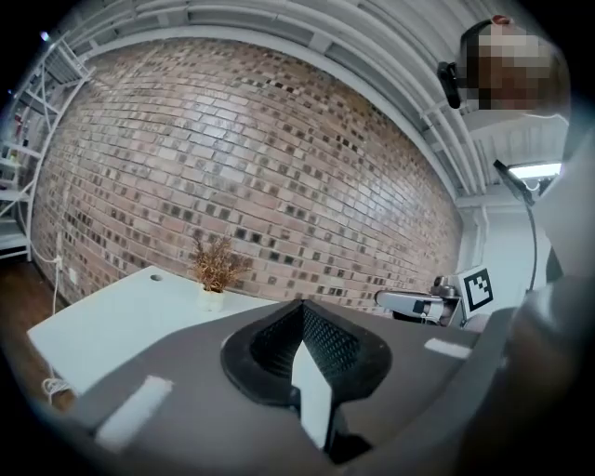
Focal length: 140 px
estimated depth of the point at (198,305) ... 415 mm.
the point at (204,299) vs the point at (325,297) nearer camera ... The point at (204,299).
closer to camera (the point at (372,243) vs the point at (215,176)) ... The point at (215,176).
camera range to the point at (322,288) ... 777 mm.
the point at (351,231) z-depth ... 815 mm.
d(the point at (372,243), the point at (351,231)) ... 201 mm.
